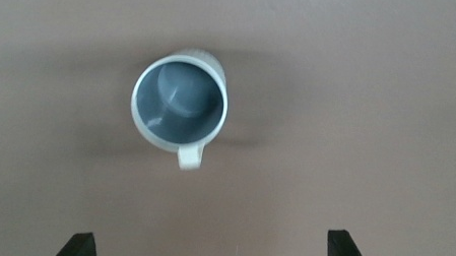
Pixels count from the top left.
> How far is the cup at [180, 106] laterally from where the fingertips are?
Left: 50 mm
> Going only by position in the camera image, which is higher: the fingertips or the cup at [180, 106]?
The cup at [180, 106]
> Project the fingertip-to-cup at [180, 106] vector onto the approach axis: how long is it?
270 mm
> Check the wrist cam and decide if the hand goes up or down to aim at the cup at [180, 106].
Up
